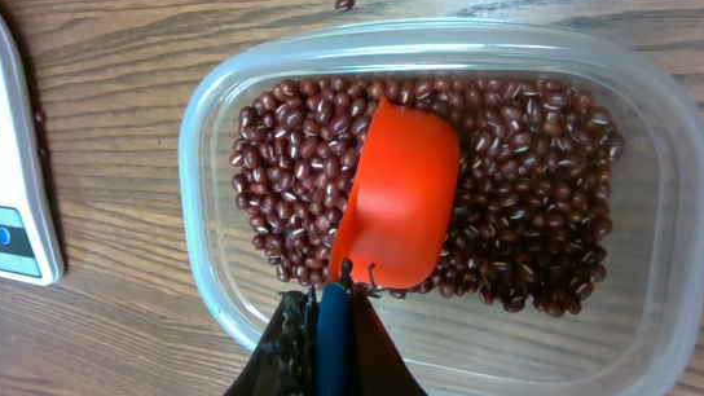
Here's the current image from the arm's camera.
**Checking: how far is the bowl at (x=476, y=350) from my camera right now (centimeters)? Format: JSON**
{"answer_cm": 20.3}

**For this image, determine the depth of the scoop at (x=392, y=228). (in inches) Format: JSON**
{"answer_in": 4.7}

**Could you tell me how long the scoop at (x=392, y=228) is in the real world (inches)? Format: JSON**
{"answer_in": 2.2}

